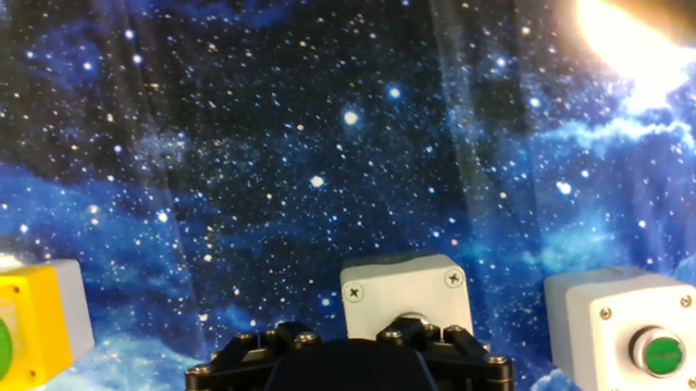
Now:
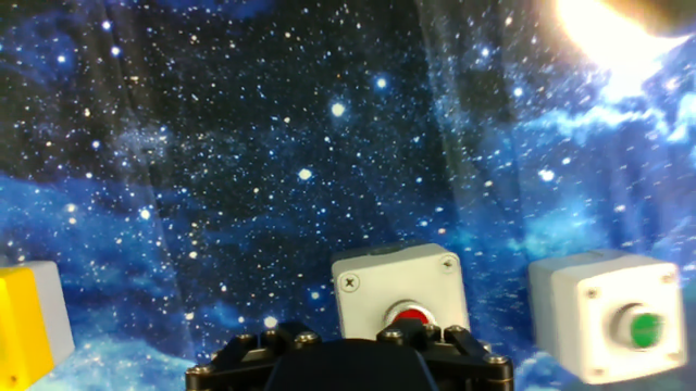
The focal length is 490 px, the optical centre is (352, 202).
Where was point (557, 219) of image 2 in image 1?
[574, 234]
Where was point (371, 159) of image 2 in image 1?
[383, 168]
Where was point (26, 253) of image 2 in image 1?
[52, 251]
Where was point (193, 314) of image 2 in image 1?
[206, 316]
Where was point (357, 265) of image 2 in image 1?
[363, 274]
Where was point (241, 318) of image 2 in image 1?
[253, 322]
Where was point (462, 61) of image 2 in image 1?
[477, 70]
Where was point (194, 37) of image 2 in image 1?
[211, 46]
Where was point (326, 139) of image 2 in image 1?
[338, 147]
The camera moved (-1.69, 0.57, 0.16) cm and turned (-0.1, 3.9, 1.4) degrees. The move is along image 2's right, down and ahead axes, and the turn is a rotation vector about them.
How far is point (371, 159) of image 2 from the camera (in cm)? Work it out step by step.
Same point in image 1: (383, 168)
Lens distortion: small
Without the rotation = (383, 168) rotated by (0.1, -3.9, -1.4) degrees = (349, 167)
Parallax in x = 349 − 371 = -22 px
Pixels from centre = 349 − 352 = -3 px
Depth = (focal length × move right − pixels from centre × move ahead) ÷ parallax = (490 × (-1.69) − (-3) × 0.16) ÷ (-22) = (-828.1 − (-0.48)) ÷ (-22) = -827.62 ÷ (-22) = 37.6 cm
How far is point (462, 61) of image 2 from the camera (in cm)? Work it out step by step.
Same point in image 1: (477, 70)
Lens distortion: small
Without the rotation = (477, 70) rotated by (0.1, -3.9, -1.4) degrees = (439, 68)
Parallax in x = 439 − 462 = -23 px
Pixels from centre = 439 − 352 = 87 px
Depth = (focal length × move right − pixels from centre × move ahead) ÷ parallax = (490 × (-1.69) − 87 × 0.16) ÷ (-23) = (-828.1 − 13.92) ÷ (-23) = -842.02 ÷ (-23) = 36.6 cm
